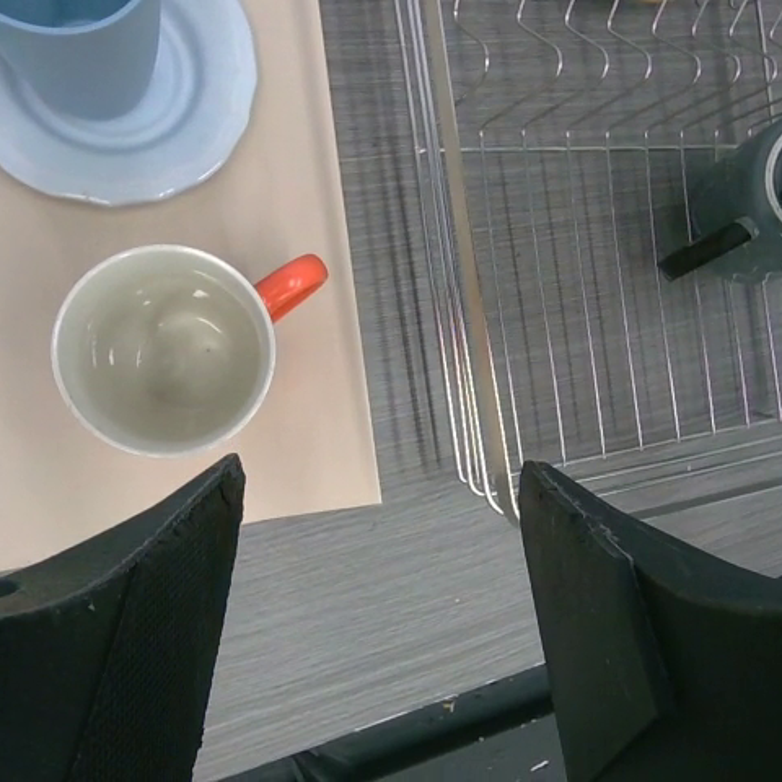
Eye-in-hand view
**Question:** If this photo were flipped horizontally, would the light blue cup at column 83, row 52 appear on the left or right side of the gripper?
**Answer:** Right

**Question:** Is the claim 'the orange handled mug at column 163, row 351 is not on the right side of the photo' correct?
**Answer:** Yes

